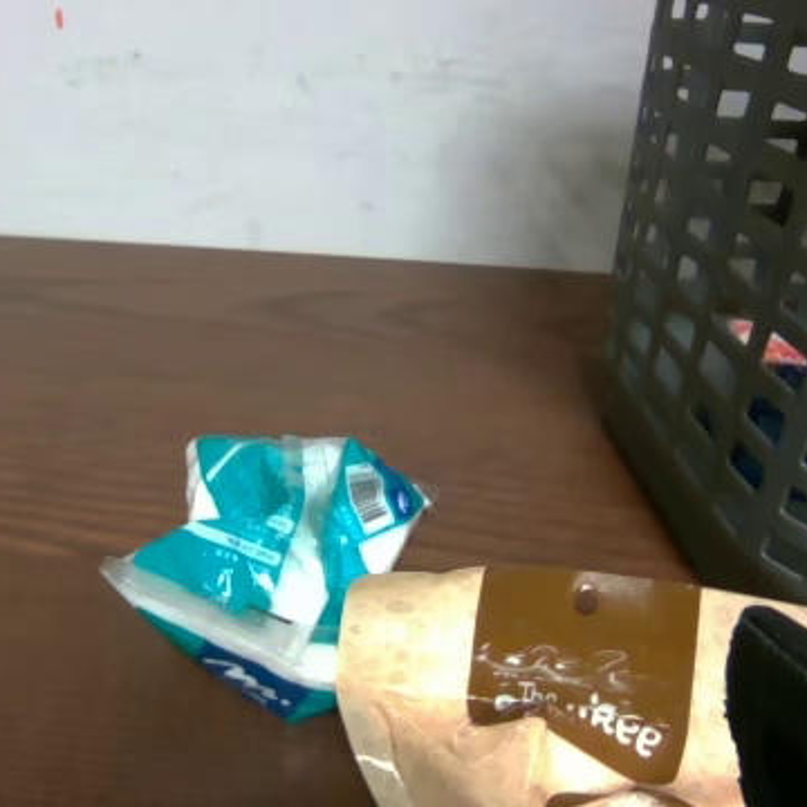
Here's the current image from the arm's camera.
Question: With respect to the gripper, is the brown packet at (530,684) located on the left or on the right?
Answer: Going by the photo, right.

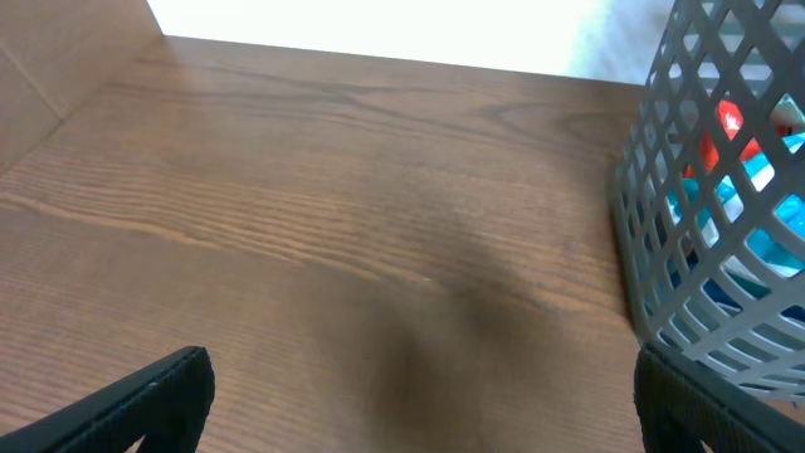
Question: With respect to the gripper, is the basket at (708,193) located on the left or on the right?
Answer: Going by the photo, right.

